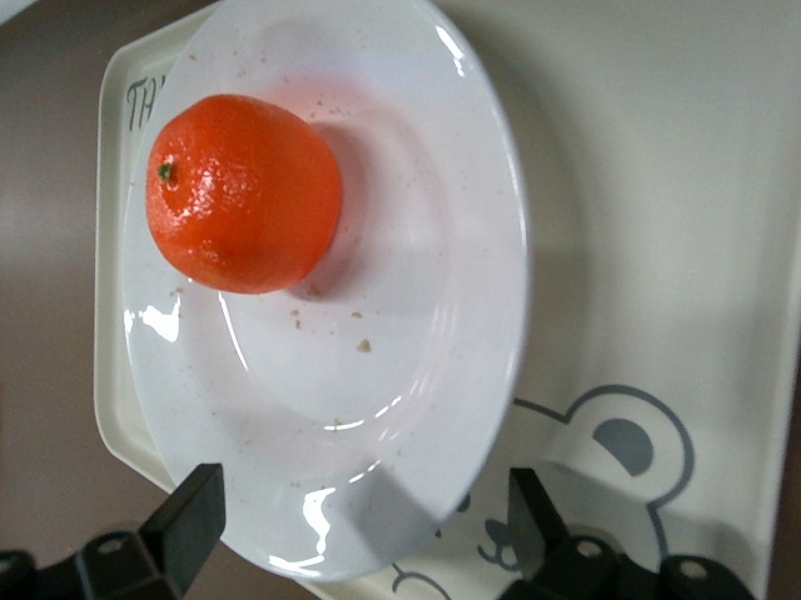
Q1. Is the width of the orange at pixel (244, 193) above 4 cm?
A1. yes

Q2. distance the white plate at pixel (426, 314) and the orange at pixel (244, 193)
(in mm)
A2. 75 mm

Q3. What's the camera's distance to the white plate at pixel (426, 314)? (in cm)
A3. 18 cm

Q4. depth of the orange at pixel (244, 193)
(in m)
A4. 0.16 m

